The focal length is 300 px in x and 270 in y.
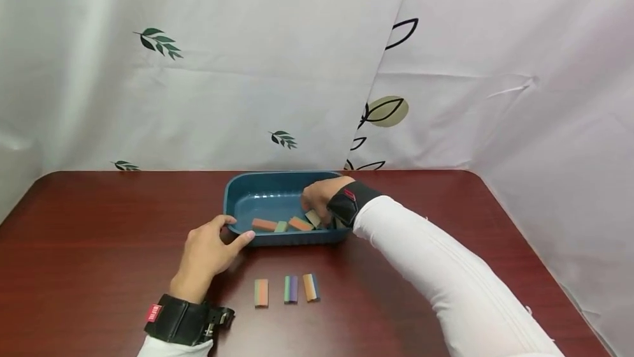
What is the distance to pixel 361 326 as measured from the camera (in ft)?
1.457

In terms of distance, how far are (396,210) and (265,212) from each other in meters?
0.287

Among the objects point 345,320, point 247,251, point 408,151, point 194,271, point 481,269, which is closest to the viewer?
point 481,269

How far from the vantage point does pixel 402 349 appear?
429mm

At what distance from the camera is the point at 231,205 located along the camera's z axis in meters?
0.567

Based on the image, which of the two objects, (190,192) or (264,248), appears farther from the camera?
(190,192)

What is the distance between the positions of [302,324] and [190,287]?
18.2 cm

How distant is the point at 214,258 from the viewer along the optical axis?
0.387 m

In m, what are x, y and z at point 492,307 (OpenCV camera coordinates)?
(0.151, 0.124, 0.256)

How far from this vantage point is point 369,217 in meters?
0.382

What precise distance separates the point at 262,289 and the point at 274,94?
1.229 feet

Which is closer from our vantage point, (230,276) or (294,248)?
(230,276)

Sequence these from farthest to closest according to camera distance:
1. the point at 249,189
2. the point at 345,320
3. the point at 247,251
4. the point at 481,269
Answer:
the point at 249,189 → the point at 247,251 → the point at 345,320 → the point at 481,269

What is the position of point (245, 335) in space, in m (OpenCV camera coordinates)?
(-0.104, 0.253, 0.409)

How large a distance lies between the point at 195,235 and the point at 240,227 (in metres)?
0.127

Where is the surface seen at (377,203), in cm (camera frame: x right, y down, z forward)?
(7.8, 3.7, 38.6)

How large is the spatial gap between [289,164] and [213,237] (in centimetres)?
30.7

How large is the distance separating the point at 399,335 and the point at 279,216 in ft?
0.981

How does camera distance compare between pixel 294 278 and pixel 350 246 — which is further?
pixel 350 246

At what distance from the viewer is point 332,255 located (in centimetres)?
54.1

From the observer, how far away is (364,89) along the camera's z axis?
0.554 m

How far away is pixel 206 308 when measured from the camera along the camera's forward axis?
0.356 metres

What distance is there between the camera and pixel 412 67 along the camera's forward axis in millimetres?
549
